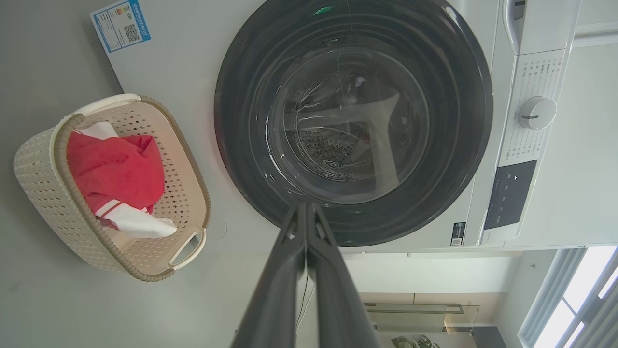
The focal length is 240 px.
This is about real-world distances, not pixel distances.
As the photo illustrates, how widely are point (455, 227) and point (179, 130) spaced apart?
531 mm

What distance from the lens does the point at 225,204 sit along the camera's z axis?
523mm

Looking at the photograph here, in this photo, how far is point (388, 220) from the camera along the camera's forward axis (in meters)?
0.447

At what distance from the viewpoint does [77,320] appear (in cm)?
35.7

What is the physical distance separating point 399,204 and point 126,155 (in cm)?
45.0

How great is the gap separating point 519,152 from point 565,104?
8.6 cm

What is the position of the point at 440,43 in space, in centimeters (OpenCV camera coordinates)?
(17.8, -17.0, 31.5)

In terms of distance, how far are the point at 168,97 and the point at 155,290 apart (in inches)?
16.56

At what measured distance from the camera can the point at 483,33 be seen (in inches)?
11.31

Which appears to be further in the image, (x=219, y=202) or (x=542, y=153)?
(x=219, y=202)

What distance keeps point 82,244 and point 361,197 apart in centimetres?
42.0

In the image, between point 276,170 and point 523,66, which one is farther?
point 276,170

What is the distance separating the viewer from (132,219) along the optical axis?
1.104 ft

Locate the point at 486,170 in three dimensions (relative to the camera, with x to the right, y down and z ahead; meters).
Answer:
(0.285, 0.002, 0.375)

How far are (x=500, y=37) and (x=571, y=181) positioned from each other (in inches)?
11.42

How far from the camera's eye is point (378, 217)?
0.454 metres

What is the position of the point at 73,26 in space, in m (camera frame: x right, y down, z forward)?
(-0.393, -0.239, 0.370)

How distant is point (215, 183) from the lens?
1.626 ft

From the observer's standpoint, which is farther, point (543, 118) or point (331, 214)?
point (331, 214)

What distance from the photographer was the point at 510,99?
318 mm

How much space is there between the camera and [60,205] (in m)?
0.242

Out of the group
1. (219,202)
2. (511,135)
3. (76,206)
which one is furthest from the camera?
(219,202)

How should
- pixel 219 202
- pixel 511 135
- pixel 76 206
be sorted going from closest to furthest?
pixel 76 206 < pixel 511 135 < pixel 219 202
